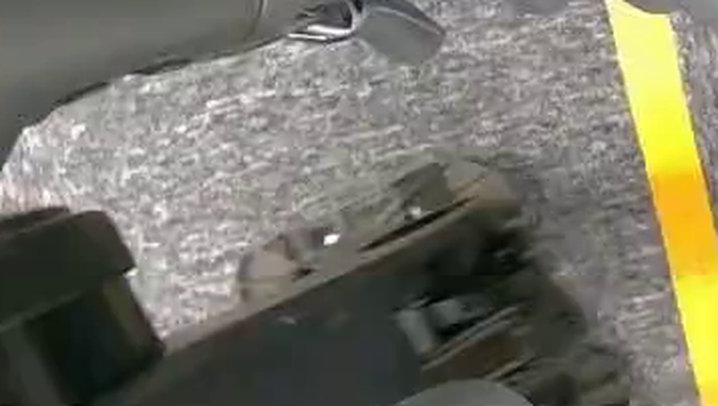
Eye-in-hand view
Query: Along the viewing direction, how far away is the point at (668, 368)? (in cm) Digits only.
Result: 72.6
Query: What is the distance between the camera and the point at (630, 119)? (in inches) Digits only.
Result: 28.1
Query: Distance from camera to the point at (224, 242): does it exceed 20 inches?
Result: yes
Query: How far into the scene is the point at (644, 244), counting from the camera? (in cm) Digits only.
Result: 72.0
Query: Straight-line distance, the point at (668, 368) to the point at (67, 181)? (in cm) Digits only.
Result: 55.5
